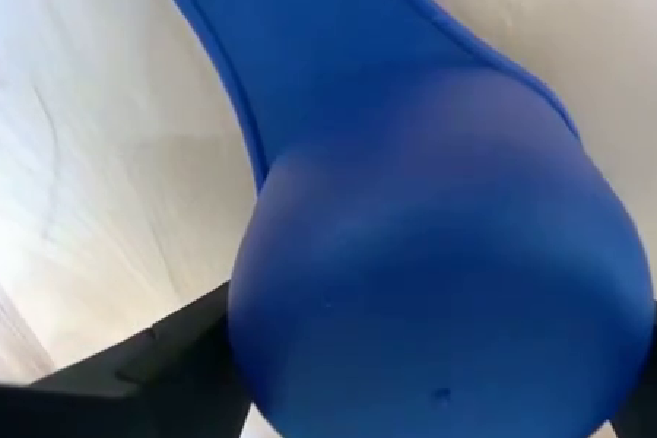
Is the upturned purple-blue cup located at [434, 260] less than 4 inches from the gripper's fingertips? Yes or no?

yes

